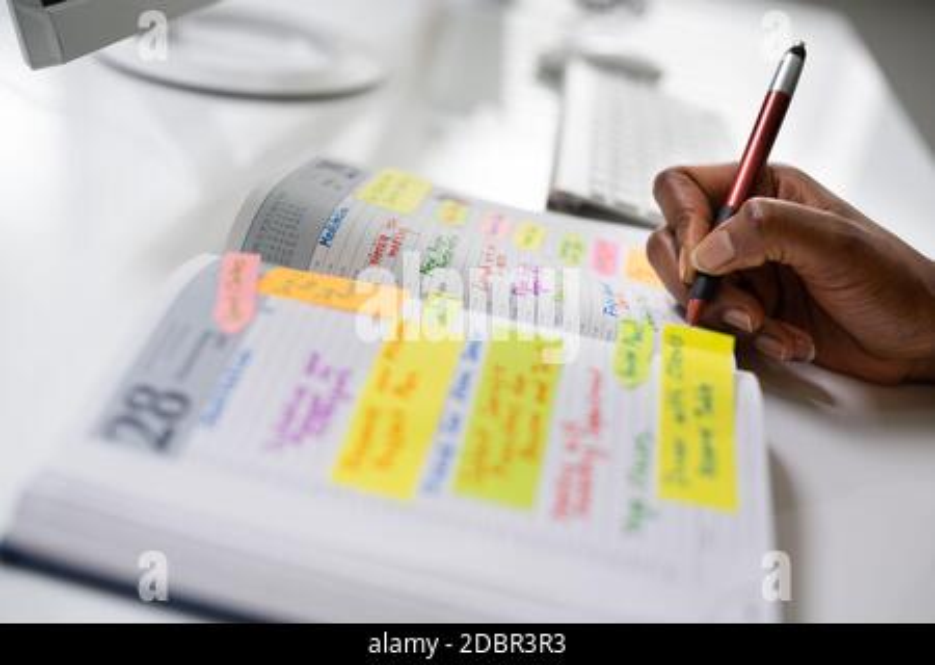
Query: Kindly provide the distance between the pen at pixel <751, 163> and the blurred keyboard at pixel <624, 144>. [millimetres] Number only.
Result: 145
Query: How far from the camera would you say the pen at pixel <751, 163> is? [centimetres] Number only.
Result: 56.6
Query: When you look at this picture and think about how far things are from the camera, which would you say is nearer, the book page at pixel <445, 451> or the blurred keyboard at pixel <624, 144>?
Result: book page
